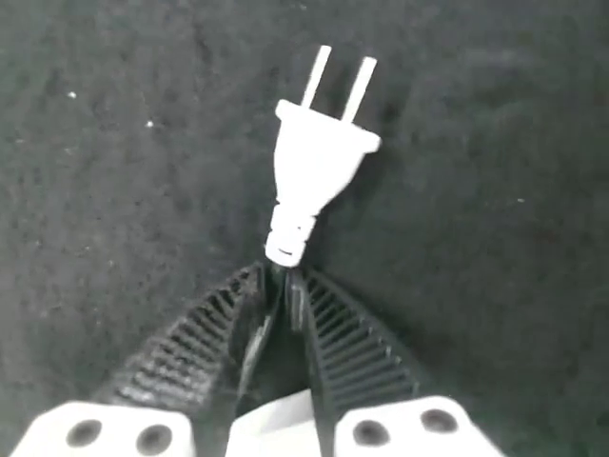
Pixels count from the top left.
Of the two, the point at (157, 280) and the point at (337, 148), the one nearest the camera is the point at (337, 148).
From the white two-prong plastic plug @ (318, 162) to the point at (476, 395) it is 7.4 cm.
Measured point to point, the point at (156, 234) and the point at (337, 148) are 6.1 cm apart.
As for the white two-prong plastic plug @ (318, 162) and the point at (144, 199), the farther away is the point at (144, 199).
